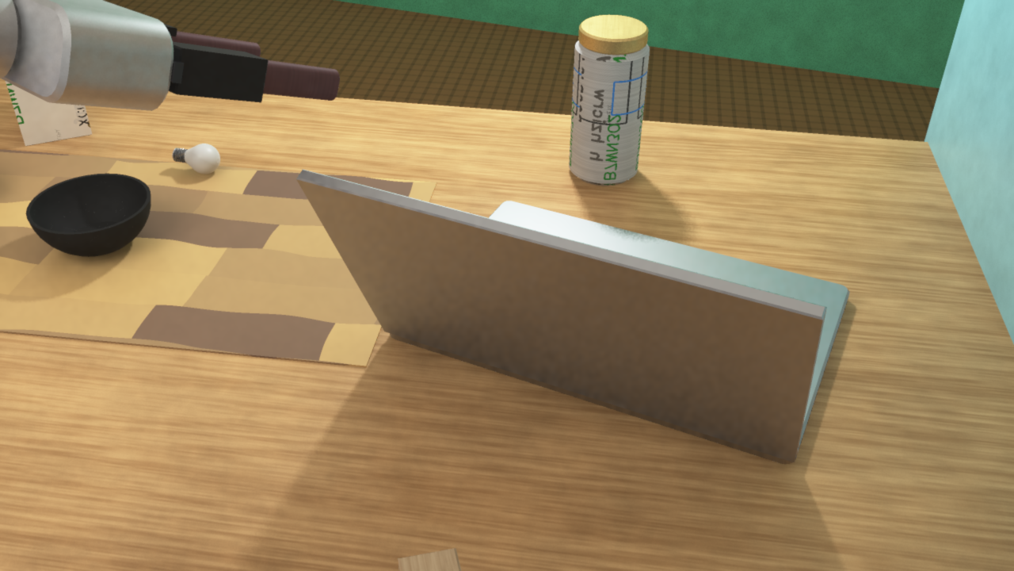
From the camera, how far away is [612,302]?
56.4cm

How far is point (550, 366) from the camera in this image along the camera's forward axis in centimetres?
68.3

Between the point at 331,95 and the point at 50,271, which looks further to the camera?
the point at 50,271

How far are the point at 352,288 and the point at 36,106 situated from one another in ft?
1.425

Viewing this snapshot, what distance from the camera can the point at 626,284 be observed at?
0.540m

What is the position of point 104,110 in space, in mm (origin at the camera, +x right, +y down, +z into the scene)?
(-445, -193, 1084)

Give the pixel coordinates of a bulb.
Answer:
(199, 158)

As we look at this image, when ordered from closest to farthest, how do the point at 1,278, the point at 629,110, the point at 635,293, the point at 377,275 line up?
the point at 635,293 < the point at 377,275 < the point at 1,278 < the point at 629,110

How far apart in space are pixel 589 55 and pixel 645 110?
1772 mm

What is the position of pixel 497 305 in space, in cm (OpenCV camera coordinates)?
(-0.6, 1.3, 63.3)

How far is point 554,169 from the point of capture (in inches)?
38.81

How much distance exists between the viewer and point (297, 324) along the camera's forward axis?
0.775 m

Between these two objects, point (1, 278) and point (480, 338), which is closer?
point (480, 338)

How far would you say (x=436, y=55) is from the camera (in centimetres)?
290.4

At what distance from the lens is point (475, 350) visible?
0.714 meters

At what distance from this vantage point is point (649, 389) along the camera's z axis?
0.647 meters

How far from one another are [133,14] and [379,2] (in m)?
2.831

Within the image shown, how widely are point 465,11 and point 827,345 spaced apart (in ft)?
8.462

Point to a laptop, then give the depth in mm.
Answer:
[594,311], 583 mm
